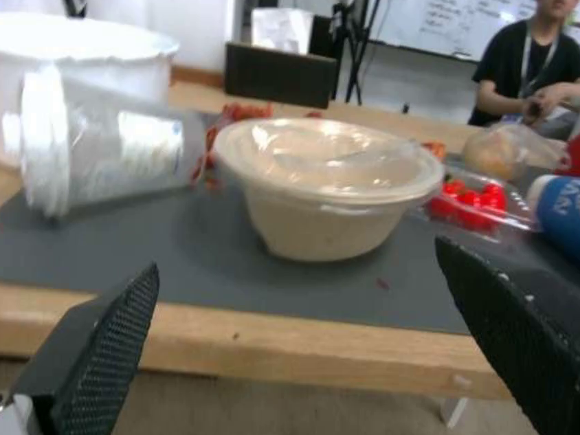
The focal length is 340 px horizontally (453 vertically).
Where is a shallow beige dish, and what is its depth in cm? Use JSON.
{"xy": [353, 198], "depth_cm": 22.1}
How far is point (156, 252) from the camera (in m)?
0.273
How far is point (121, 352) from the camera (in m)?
0.090
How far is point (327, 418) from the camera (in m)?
1.113
